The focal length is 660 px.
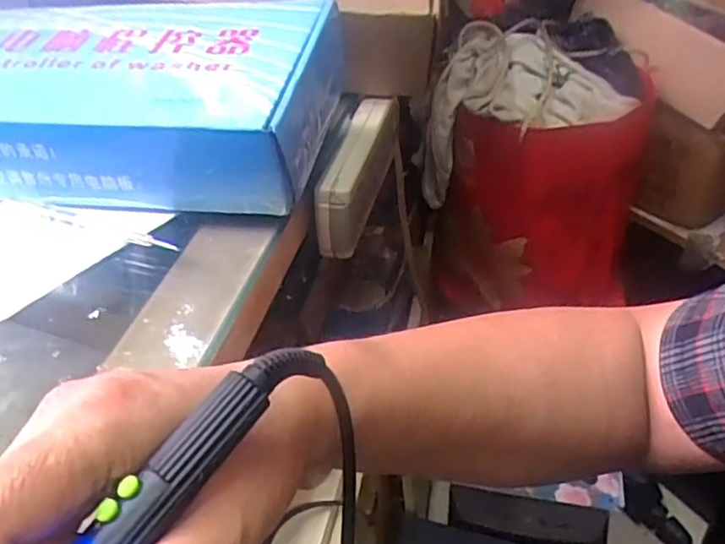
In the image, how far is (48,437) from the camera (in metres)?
0.184

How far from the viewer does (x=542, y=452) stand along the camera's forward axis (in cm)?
34.8

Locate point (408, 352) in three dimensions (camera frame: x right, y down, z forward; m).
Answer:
(0.022, 0.038, 0.307)

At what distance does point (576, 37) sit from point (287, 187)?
62.4 centimetres

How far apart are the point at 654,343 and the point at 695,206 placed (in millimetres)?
627

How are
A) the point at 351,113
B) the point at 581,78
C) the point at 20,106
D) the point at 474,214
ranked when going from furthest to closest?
the point at 474,214
the point at 581,78
the point at 351,113
the point at 20,106

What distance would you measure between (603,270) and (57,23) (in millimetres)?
740

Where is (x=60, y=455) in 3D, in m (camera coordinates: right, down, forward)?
(-0.083, 0.050, 0.180)

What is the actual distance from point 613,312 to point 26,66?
432mm

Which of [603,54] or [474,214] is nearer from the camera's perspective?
[603,54]

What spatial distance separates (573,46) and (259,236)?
2.032 ft

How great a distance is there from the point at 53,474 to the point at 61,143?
0.301 m

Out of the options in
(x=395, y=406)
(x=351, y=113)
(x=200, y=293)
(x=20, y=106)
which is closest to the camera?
(x=395, y=406)

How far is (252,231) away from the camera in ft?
1.382

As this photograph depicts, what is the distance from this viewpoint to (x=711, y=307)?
0.352 meters

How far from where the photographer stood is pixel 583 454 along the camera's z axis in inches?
14.11

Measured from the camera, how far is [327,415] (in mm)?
260

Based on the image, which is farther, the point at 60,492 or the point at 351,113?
the point at 351,113

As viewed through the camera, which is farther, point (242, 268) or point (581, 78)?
point (581, 78)

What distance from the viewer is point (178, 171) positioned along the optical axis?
40.9 cm

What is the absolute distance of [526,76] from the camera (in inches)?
31.02

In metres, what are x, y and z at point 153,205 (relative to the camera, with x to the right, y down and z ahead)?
(-0.139, -0.044, 0.435)

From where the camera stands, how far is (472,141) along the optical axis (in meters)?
0.774
